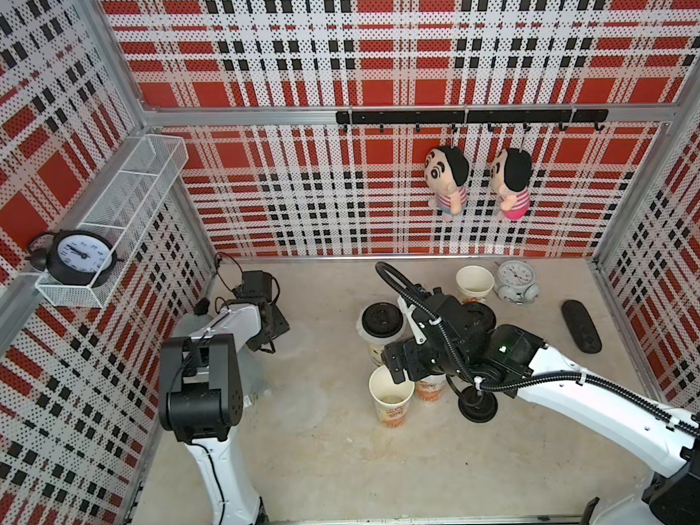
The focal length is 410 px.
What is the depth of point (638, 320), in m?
1.108
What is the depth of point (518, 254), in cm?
127.6
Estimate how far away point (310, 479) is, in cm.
84.0
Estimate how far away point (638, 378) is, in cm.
99.4
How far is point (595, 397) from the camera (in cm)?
46.3
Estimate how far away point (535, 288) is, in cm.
110.4
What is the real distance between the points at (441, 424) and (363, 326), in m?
0.282
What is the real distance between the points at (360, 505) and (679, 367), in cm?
78.6
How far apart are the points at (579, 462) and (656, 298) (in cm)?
47.5
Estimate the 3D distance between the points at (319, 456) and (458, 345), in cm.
49.1
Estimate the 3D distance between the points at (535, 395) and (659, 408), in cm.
12.6
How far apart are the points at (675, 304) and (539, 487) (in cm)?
53.6
